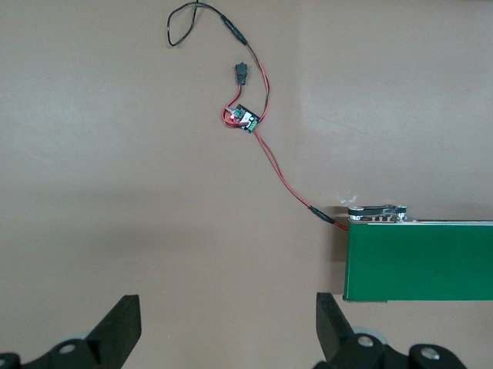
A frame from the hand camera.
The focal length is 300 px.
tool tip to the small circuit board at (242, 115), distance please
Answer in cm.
44.7 cm
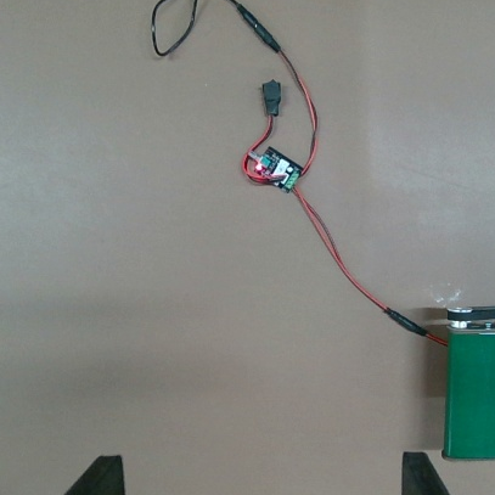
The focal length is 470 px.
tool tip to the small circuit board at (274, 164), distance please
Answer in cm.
44.4 cm
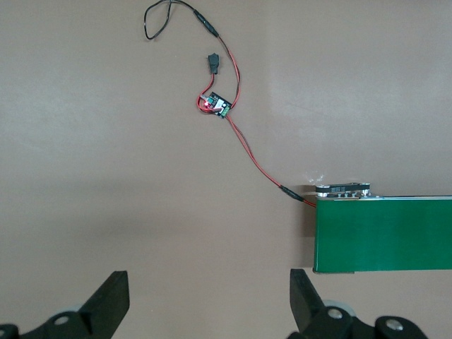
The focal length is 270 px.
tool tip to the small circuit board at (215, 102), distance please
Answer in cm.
44.5 cm
